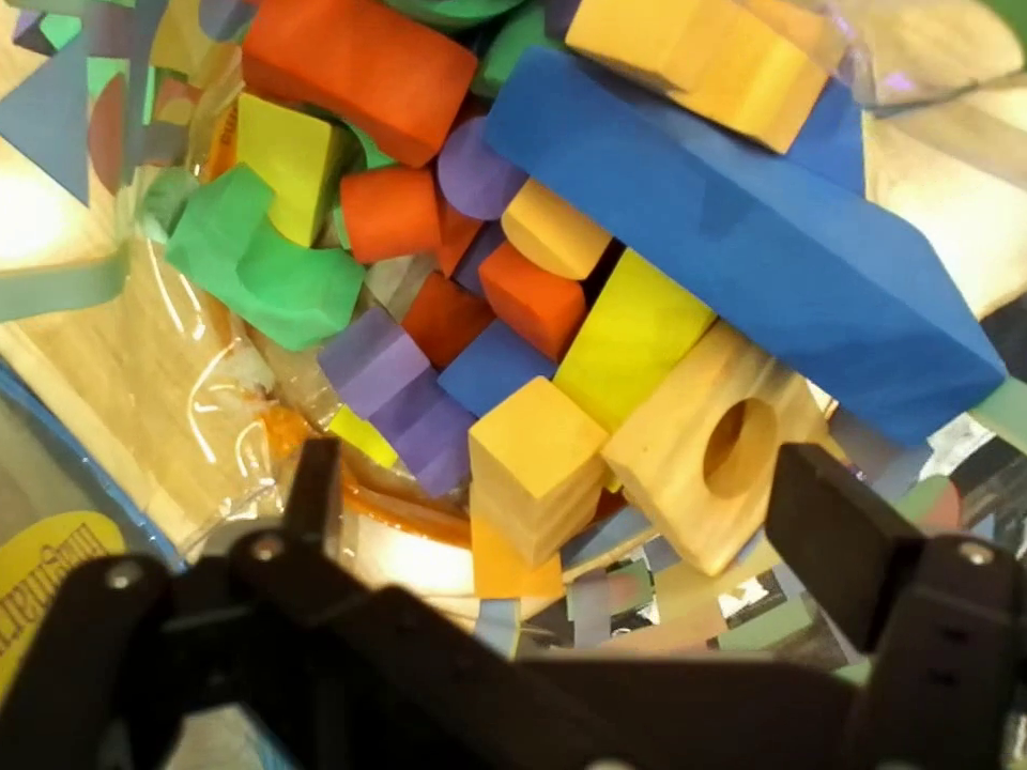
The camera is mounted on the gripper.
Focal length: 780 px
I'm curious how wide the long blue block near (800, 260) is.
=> 54 millimetres
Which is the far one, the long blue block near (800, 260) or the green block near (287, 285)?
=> the green block
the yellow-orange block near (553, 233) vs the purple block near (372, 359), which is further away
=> the purple block
